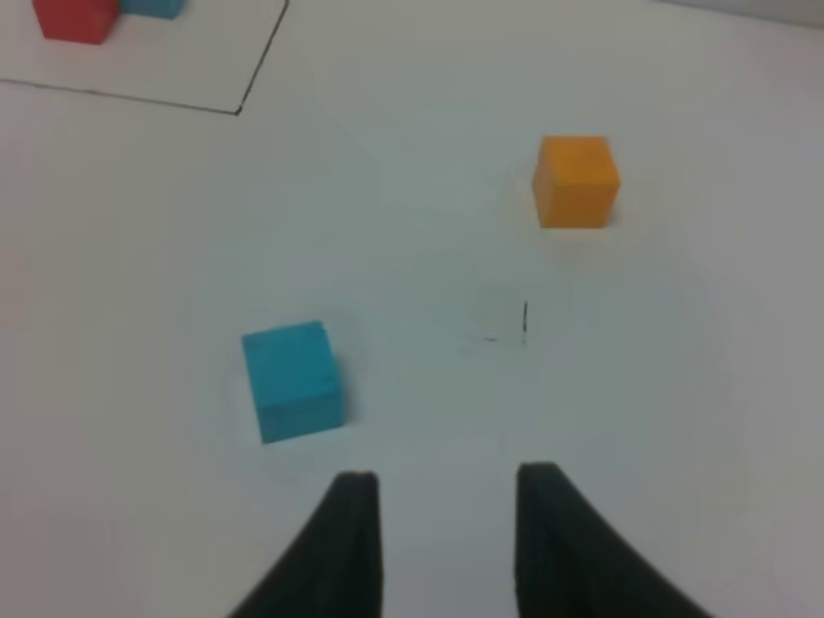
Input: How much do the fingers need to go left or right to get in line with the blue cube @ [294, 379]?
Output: left 2.3 inches
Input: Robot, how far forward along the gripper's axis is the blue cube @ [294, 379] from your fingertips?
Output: roughly 8.8 inches
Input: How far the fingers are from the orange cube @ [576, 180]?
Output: roughly 14.2 inches
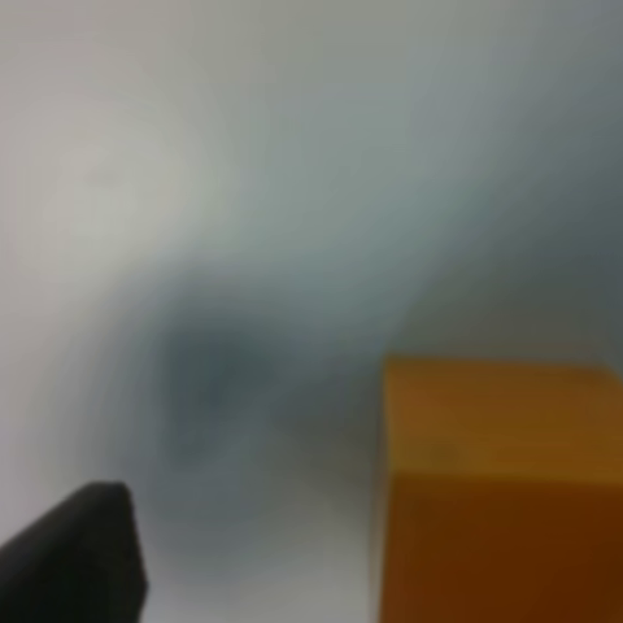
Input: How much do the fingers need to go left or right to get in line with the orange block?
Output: right 0.4 inches
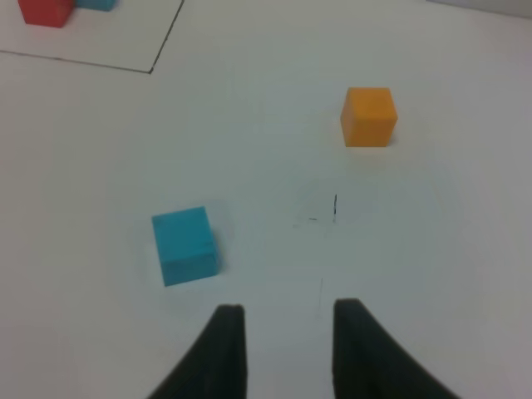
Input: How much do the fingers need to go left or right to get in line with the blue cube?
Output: left 2.4 inches
